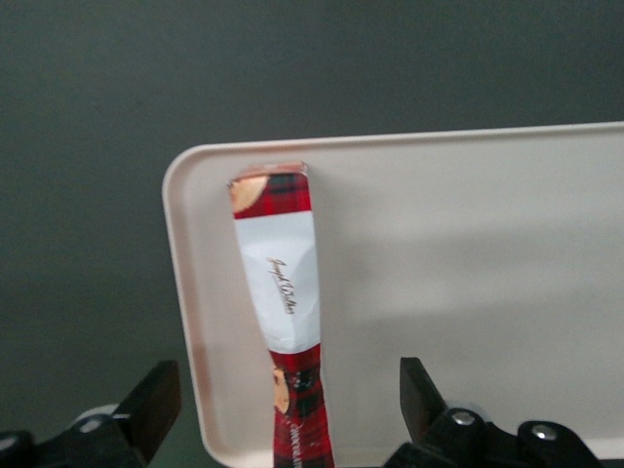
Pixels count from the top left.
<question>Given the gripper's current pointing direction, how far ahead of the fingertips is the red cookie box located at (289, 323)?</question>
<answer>3.9 centimeters</answer>
